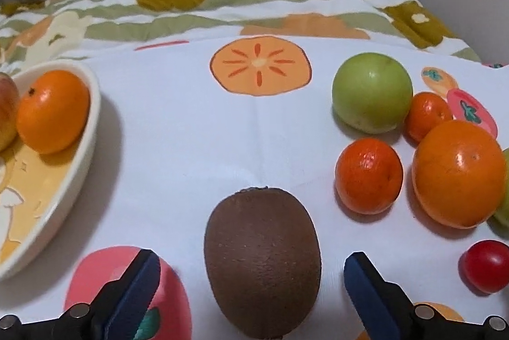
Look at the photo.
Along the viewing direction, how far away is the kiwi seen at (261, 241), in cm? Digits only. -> 10.5
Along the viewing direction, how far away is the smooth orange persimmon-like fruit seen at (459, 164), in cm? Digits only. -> 11.3
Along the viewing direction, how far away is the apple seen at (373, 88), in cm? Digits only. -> 14.5
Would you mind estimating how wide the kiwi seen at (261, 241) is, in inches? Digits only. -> 1.9
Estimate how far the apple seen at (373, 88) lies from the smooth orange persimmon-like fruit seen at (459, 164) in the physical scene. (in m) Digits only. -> 0.065
